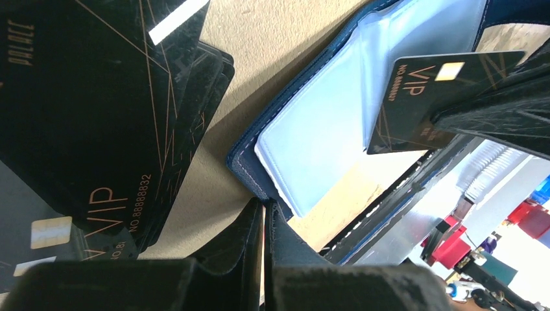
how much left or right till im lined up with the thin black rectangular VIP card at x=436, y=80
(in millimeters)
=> Right: 85 mm
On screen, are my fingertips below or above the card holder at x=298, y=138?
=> Below
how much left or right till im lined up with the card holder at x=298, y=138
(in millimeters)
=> Right: 17 mm
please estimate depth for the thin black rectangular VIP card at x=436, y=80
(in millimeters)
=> Around 135 mm
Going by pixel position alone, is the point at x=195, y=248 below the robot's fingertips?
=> Yes
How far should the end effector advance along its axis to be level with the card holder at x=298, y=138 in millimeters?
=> Around 9 mm
